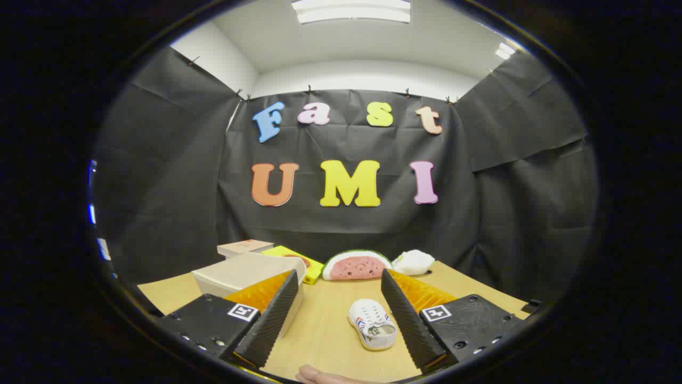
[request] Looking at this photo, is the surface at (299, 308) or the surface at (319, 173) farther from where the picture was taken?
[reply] The surface at (319, 173).
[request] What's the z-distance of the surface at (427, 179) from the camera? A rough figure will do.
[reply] 103 cm.
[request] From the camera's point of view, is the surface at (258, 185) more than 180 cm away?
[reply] Nope.
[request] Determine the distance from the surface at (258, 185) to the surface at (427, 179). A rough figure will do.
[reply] 112 cm.
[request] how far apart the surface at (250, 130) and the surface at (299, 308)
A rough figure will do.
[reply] 137 cm.
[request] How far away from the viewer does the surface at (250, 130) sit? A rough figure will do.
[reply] 112 cm.
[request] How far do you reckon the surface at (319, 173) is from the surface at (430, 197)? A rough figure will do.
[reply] 73 cm.
